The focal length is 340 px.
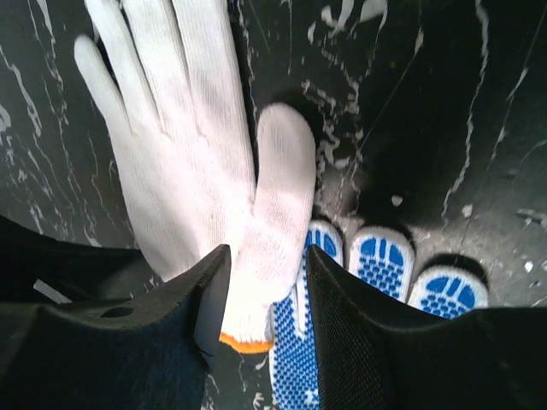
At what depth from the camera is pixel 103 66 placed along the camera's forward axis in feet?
0.618

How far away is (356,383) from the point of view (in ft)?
0.204

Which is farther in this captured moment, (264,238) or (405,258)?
(264,238)

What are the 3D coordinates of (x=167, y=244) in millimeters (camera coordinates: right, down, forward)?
(-71, 24, 223)

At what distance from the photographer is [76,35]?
0.631ft

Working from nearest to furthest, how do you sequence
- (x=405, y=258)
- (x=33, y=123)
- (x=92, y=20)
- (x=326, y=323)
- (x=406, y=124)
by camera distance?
1. (x=326, y=323)
2. (x=406, y=124)
3. (x=405, y=258)
4. (x=92, y=20)
5. (x=33, y=123)

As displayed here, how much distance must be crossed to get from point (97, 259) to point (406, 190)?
0.206 metres

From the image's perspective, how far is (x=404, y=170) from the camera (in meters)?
0.135

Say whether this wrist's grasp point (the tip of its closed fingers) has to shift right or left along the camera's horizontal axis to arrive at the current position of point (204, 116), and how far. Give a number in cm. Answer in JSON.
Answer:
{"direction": "left", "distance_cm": 3.2}

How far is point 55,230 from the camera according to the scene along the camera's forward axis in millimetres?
332

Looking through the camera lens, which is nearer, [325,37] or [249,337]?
[325,37]

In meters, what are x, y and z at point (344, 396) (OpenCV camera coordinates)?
(0.015, 0.040, 0.071)

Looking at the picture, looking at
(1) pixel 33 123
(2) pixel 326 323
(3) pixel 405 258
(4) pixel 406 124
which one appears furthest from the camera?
(1) pixel 33 123

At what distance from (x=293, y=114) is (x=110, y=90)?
0.119 metres

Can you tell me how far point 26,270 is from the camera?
22.5 centimetres

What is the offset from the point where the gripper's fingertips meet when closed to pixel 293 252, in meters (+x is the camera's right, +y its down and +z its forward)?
(0.012, 0.003, 0.021)

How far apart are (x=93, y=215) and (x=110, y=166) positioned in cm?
6.8

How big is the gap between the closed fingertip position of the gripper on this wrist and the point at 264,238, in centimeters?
2.7

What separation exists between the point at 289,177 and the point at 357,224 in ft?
0.128

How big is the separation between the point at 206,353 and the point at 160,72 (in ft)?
0.449

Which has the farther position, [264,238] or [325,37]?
[264,238]

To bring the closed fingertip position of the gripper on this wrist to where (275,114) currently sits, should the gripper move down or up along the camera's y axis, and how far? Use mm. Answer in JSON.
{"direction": "up", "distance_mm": 60}

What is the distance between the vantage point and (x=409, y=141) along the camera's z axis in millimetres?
129

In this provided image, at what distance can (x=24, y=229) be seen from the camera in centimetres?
23.1

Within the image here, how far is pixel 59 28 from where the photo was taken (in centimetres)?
19.6

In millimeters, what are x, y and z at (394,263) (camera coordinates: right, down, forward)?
(55, 25, 152)

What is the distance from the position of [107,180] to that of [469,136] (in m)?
0.230
